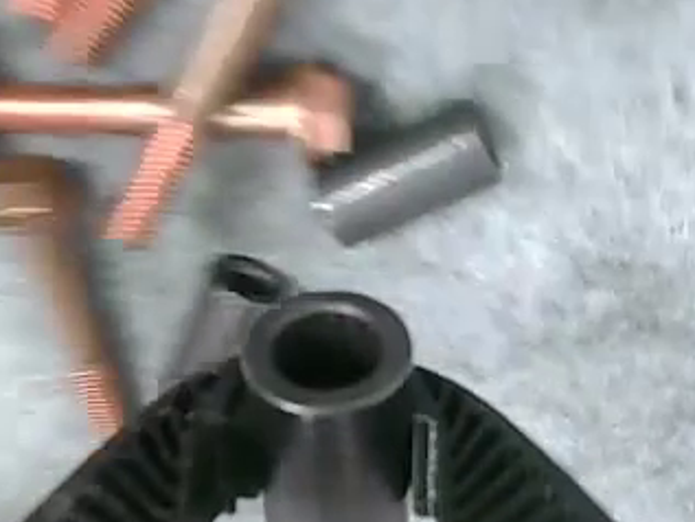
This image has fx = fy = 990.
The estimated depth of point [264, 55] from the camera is 18.5 centimetres.
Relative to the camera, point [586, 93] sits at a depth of 18.4 centimetres.
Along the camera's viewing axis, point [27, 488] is 23.9 centimetres out.
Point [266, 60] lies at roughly 18.5 centimetres from the camera.
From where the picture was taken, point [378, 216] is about 19.3 centimetres away.
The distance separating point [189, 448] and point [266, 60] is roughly 9.3 centimetres.
